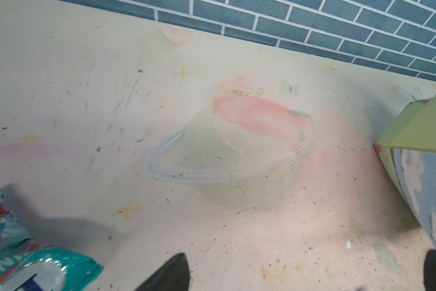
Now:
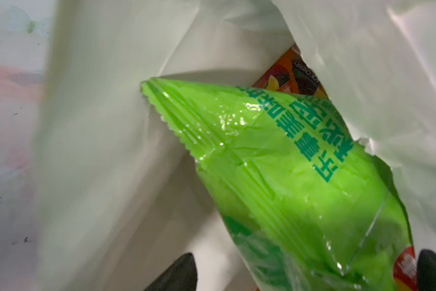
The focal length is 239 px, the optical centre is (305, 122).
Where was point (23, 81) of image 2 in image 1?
[293, 112]
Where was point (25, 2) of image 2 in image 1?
[289, 75]
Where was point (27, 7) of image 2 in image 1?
[290, 77]
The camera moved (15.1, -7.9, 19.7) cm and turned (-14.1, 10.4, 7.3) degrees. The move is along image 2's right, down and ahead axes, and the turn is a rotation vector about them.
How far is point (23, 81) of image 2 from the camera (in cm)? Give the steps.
Same point in image 1: (293, 112)
Lens distortion: small
Without the rotation = (293, 112) rotated by (14.1, -10.4, -7.3) degrees = (242, 55)
Parallax in x = 242 - 23 = 219 px
Pixels from centre = 242 - 305 = -63 px
Depth = (focal length × move right - pixels from centre × move ahead) / parallax = (239 × 15.1 - (-63) × 19.7) / 219 = (3608.9 - (-1241.1)) / 219 = 4850 / 219 = 22.1 cm
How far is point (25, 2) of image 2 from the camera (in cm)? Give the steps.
Same point in image 1: (289, 75)
Lens distortion: small, but non-square pixels can throw off triangulation
Estimated depth ≈ 24.9 cm
